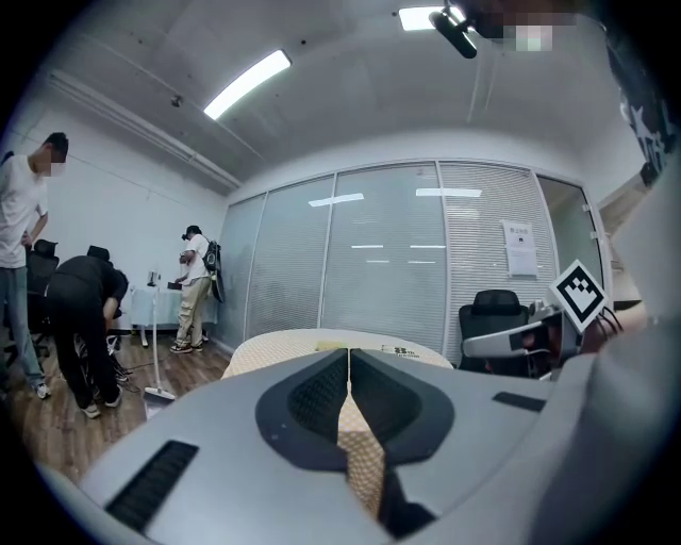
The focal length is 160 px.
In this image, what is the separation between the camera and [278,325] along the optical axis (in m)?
1.64

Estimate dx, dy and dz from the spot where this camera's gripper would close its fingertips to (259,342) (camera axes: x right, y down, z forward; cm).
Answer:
(-43.4, 31.4, 61.8)

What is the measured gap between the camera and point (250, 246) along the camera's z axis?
6.632 feet

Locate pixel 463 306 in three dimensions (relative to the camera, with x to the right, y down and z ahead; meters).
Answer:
(0.922, 0.270, 1.037)

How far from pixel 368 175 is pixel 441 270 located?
121.1 cm

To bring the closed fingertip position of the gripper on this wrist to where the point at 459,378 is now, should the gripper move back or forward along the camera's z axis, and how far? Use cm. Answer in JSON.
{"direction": "back", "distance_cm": 4.9}

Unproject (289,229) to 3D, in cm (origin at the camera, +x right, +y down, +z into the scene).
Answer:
(-61.6, -48.7, 180.3)

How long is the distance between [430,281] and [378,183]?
1.08 m

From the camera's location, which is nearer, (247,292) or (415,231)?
(415,231)

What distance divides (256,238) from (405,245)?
6.051 ft

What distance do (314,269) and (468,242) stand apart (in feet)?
4.67

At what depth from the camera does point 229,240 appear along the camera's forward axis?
227.8 centimetres

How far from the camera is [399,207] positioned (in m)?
1.38

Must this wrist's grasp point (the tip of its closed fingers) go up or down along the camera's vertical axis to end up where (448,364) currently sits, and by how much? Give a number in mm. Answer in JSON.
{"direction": "down", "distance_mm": 367}

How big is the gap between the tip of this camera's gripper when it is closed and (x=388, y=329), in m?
1.27

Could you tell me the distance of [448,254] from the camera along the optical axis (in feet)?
3.81

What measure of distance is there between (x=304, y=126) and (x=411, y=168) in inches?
77.38

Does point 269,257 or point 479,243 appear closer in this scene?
point 479,243

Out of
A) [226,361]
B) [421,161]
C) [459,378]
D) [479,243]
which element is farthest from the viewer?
[226,361]

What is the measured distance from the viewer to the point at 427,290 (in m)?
1.19

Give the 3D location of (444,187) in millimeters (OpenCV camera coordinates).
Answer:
(947, -772, 1247)

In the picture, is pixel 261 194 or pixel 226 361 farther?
pixel 261 194

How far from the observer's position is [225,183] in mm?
2270

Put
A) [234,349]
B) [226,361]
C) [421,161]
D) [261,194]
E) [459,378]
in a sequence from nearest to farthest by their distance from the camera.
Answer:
[459,378]
[421,161]
[226,361]
[234,349]
[261,194]

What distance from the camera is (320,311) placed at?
1478 millimetres

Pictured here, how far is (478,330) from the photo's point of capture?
34.50 inches

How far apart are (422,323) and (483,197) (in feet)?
4.13
